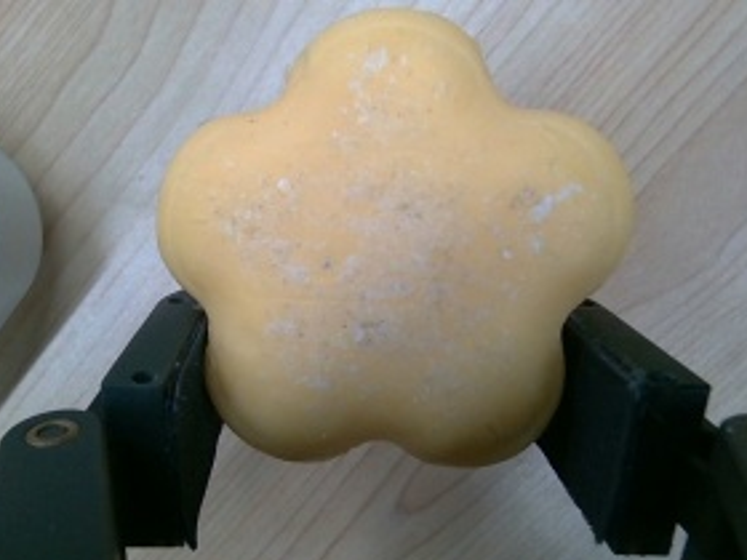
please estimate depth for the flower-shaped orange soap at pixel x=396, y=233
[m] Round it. The depth is 0.07 m.
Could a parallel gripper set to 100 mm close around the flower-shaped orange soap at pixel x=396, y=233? Yes
